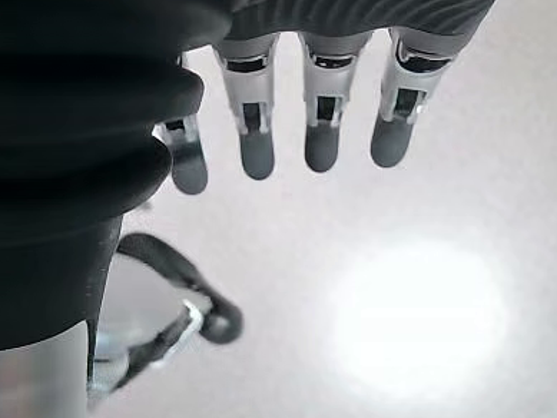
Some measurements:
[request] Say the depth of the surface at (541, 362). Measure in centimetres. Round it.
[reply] 58
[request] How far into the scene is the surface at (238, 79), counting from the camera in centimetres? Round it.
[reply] 11
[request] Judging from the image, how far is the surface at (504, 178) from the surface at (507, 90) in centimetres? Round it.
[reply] 13
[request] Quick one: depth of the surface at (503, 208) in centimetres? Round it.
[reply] 61
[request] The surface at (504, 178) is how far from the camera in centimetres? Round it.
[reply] 62
